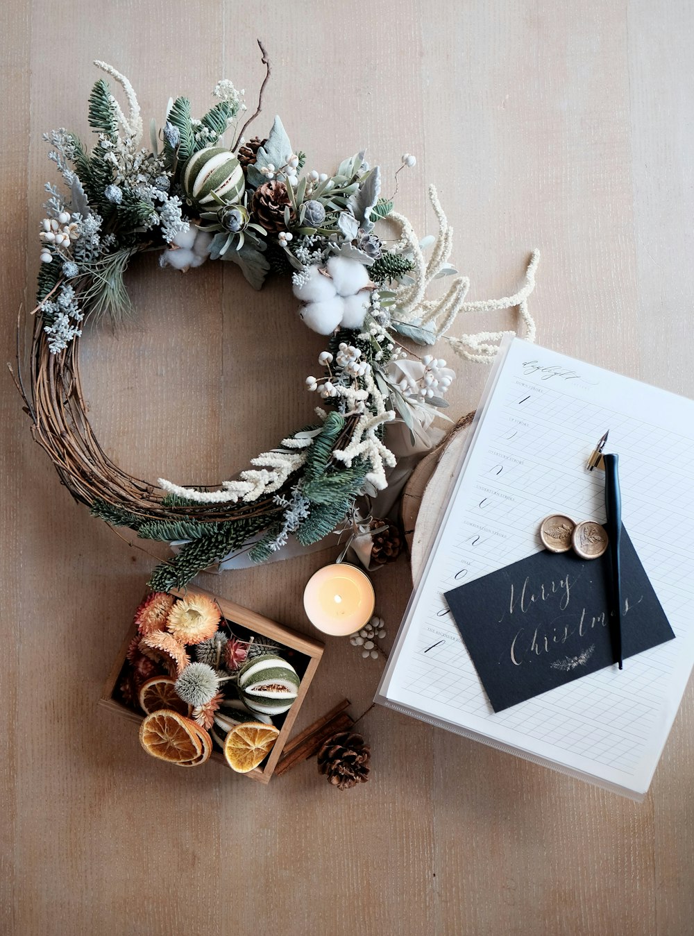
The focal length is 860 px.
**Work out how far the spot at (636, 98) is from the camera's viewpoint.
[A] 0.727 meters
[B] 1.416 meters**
[A]

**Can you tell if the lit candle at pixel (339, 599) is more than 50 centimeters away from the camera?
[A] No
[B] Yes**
[B]

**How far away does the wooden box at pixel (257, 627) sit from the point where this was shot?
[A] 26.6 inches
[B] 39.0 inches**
[A]

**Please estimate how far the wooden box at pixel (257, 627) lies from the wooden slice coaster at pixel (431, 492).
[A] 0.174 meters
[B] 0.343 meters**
[A]

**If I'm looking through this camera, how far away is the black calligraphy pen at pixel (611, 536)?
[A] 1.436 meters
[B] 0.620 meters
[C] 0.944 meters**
[B]

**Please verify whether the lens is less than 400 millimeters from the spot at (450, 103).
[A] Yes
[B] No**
[B]

